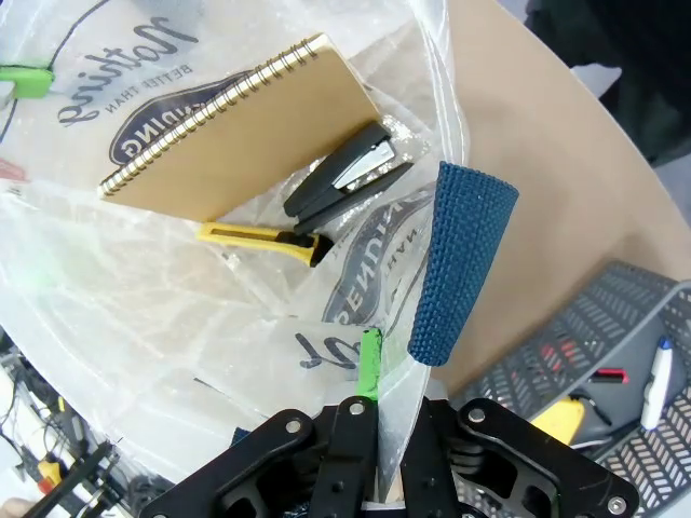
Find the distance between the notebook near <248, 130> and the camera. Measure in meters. Approximately 0.248 meters.
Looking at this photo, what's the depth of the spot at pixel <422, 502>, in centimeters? Approximately 7.0 centimeters.
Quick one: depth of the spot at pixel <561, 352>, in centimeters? Approximately 27.7 centimeters.
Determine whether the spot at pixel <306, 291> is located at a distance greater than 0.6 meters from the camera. No.
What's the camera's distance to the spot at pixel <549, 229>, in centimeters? Approximately 32.8 centimeters.
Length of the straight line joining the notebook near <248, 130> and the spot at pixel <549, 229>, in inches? Approximately 10.7 inches.
